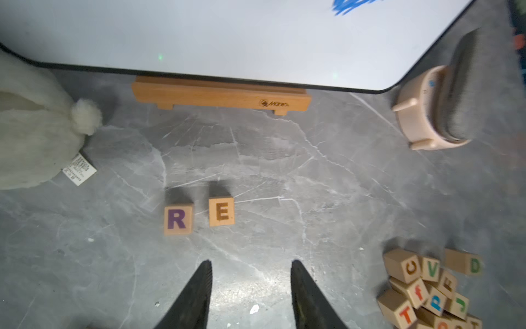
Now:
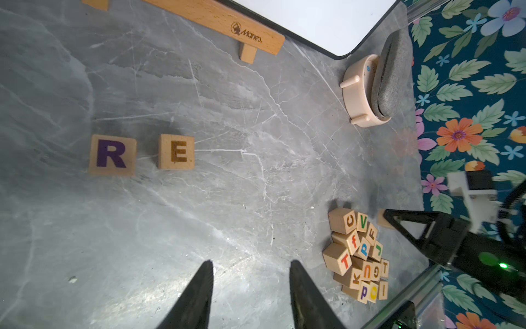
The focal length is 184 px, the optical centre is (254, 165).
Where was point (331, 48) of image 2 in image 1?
[369, 86]
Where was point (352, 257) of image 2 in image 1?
[417, 310]
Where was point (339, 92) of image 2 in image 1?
[391, 116]
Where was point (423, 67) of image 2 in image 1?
out of view
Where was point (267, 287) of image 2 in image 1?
out of view
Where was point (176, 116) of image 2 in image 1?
[221, 175]
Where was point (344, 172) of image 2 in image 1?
[404, 206]
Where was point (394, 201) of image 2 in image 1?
[493, 236]
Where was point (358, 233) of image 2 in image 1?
[425, 282]
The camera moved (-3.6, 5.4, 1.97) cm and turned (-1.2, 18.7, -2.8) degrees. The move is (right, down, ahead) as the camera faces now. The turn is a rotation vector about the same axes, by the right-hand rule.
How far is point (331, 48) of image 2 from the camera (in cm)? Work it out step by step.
Same point in image 1: (369, 86)
Lens distortion: small, but non-square pixels can throw off triangulation
Depth by eye ~ 24.8 cm
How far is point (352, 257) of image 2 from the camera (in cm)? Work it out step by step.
Same point in image 1: (417, 310)
Lens distortion: small, but non-square pixels can throw off triangulation
Depth by eye ~ 31.1 cm
